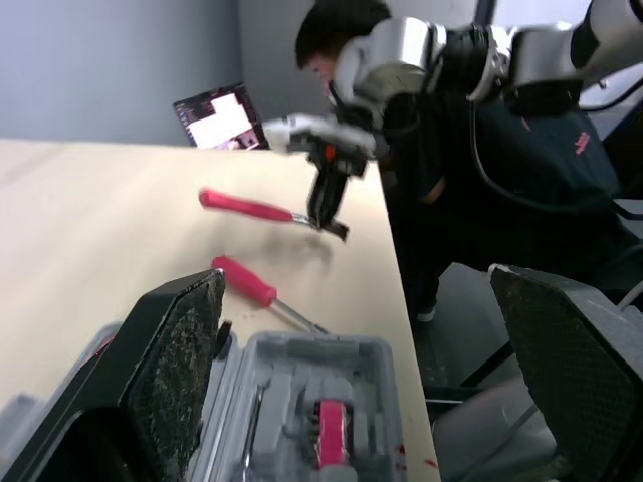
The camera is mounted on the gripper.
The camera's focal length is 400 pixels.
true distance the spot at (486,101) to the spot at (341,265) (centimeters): 22.3
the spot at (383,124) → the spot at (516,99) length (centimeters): 12.1
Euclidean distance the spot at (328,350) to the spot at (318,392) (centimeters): 4.3
